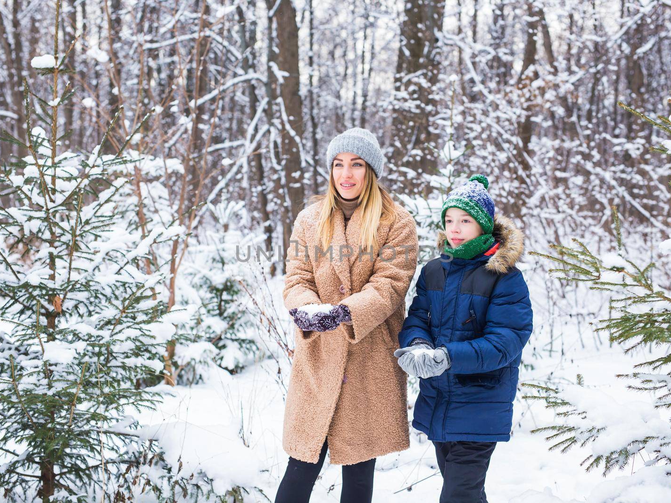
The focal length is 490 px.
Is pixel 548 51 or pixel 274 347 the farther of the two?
pixel 548 51

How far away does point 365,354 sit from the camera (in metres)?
2.01

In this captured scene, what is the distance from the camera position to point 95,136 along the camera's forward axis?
35.8ft

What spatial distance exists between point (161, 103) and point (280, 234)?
826cm

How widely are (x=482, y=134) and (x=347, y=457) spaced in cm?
656

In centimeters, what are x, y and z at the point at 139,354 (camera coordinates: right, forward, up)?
(-97, 245, -51)

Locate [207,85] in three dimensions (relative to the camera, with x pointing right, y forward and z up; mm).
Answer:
(-3043, 11751, 3941)

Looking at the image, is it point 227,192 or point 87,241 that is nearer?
point 87,241

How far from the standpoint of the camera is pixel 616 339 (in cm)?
145

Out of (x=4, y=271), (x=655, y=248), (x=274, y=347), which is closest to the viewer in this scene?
(x=4, y=271)

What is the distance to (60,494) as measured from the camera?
2.40m

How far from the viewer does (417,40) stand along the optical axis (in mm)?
7439

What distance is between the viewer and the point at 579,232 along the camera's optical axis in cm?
793

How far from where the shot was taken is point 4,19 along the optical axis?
1242 cm

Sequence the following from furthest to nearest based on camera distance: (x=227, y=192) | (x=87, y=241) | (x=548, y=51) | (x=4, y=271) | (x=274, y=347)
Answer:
(x=227, y=192) → (x=548, y=51) → (x=274, y=347) → (x=87, y=241) → (x=4, y=271)

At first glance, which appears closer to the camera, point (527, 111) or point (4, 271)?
point (4, 271)

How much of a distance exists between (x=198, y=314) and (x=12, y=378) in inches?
95.0

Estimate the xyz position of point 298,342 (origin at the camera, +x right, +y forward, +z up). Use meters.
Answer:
(-0.16, 2.07, -0.38)

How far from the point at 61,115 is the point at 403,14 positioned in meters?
17.6

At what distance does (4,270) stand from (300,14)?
47.0 ft

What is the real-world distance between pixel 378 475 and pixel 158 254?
10.0 ft

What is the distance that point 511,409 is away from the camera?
1.88 meters

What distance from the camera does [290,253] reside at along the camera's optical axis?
220 cm
